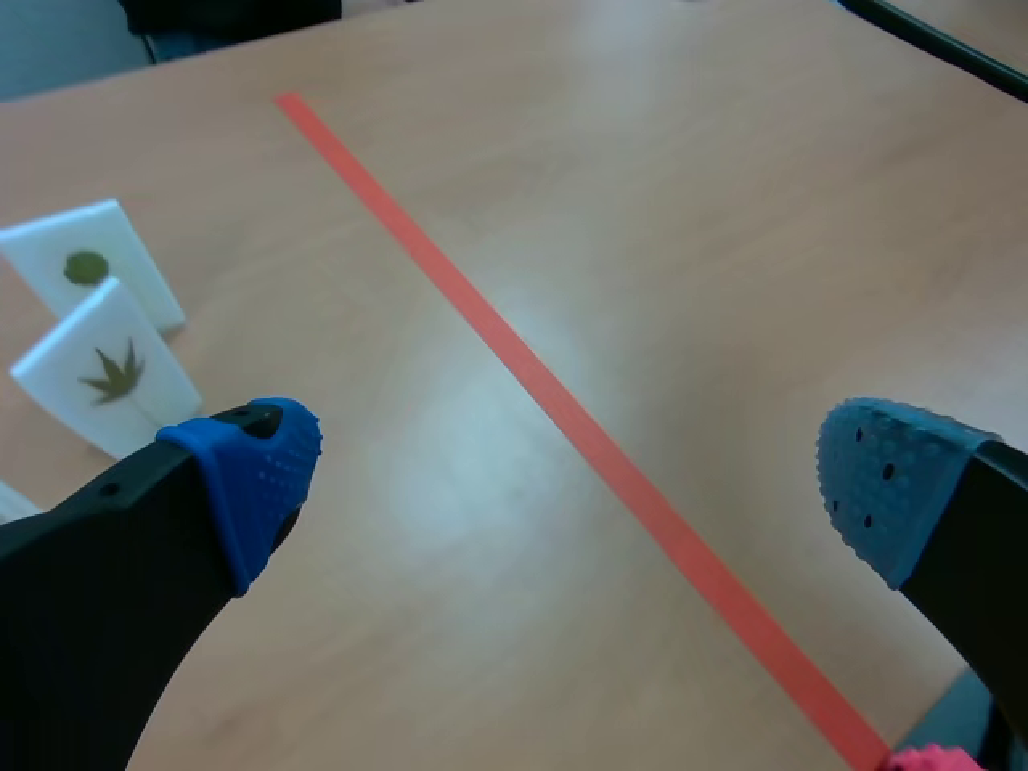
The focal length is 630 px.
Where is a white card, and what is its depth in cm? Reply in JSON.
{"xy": [61, 252], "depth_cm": 31.9}
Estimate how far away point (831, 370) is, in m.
0.396
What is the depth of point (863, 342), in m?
0.412
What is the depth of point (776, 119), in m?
0.558
